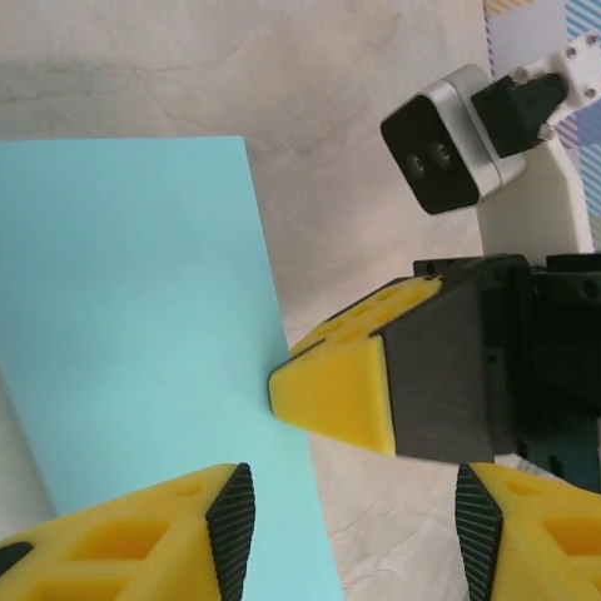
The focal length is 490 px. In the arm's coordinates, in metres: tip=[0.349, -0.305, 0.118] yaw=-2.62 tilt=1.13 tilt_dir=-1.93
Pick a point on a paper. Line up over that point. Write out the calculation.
Paper: at (113, 257)
Going straight down, the gripper lands at: (127, 459)
Error right in the picture ≈ -0.011 m
Error up in the picture ≈ 0.051 m
Picture right, in the arm's axes = (cos(yaw), sin(yaw)) = (cos(-2.62), sin(-2.62)) = (-0.867, -0.498)
Picture up, in the arm's axes = (-sin(yaw), cos(yaw)) = (0.498, -0.867)
Move = error right × picture right + error up × picture up = -0.011 × (-0.867, -0.498) + 0.051 × (0.498, -0.867) = (0.035, -0.039) m
New position = tip + move = (0.349, -0.305) + (0.035, -0.039) = (0.384, -0.344) m
Distance to move = √(0.035² + (-0.039)²) = 0.052 m
Lined up before moving (within 0.02 m)? 0.052 ≥ 0.02, so no
